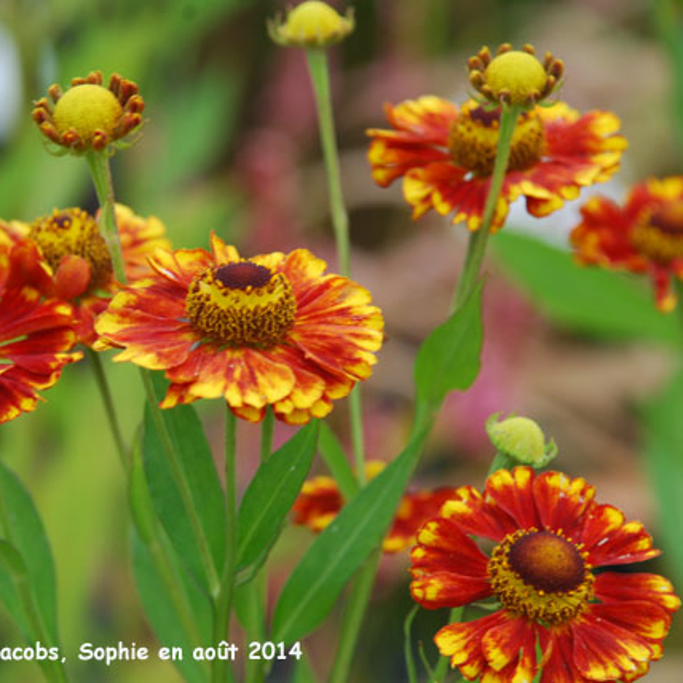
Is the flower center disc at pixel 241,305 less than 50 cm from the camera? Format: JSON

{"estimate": true}

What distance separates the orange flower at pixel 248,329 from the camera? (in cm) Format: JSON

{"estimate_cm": 29.8}

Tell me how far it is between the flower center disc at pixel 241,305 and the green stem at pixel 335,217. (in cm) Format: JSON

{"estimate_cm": 5.3}

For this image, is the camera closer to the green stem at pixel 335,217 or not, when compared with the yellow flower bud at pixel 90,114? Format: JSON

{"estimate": false}

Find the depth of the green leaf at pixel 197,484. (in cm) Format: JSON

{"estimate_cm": 31.1}

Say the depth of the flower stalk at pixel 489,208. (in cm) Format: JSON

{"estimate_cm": 30.5}

